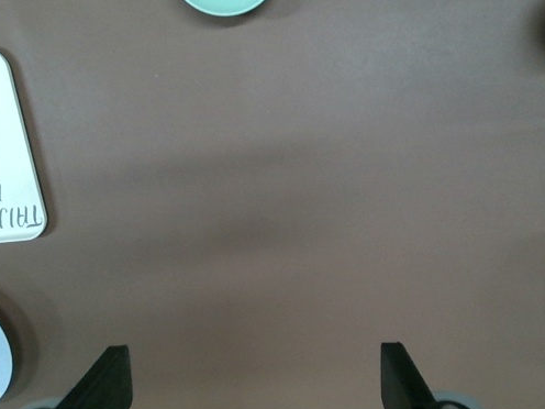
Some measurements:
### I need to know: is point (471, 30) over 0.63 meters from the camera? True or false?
False

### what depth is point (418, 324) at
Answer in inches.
Roughly 23.2 inches from the viewpoint.

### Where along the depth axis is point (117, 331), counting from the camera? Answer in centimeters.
It's 64.5 centimeters away.

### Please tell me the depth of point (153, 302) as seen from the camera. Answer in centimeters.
The camera is 62.7 centimeters from point (153, 302).

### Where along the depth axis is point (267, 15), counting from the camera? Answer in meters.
Point (267, 15) sits about 0.516 meters away.

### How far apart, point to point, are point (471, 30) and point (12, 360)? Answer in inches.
Approximately 30.7 inches.

